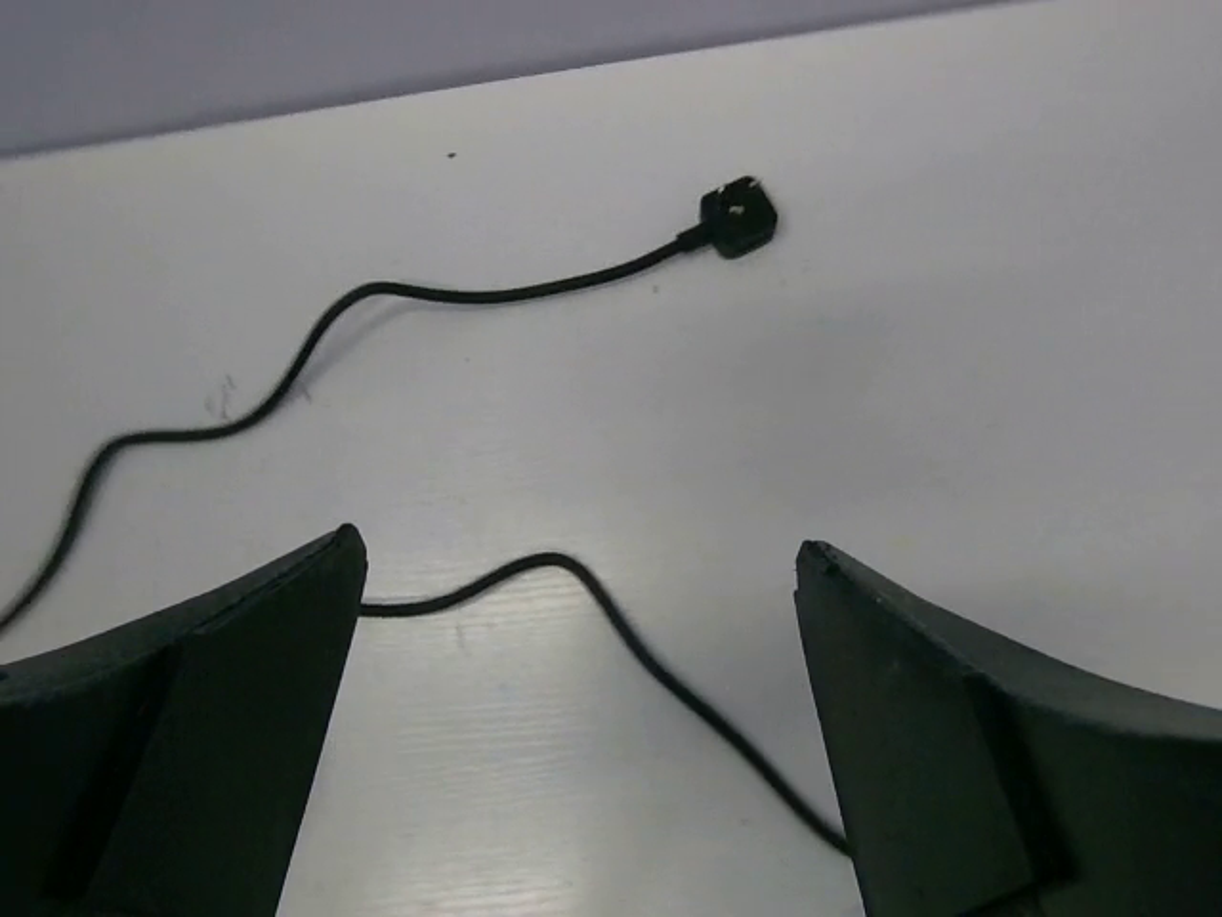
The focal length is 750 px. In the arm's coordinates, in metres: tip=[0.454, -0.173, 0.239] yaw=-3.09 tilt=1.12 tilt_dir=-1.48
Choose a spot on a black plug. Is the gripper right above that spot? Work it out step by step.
Black plug: at (739, 214)
Where the gripper would land: (636, 605)
Offset right in the picture ~ 0.054 m
Offset up in the picture ~ 0.198 m
Picture right, in the arm's axes = (cos(yaw), sin(yaw)) = (cos(-3.09), sin(-3.09)) = (-0.999, -0.052)
Picture up, in the arm's axes = (-sin(yaw), cos(yaw)) = (0.052, -0.999)
Move = offset right * picture right + offset up * picture up = 0.054 * (-0.999, -0.052) + 0.198 * (0.052, -0.999) = (-0.044, -0.201) m
New position = tip + move = (0.454, -0.173) + (-0.044, -0.201) = (0.410, -0.374) m
Length of the move = sqrt((-0.044)**2 + (-0.201)**2) = 0.206 m
Lined up (within 0.02 m)? 0.206 >= 0.02, so no
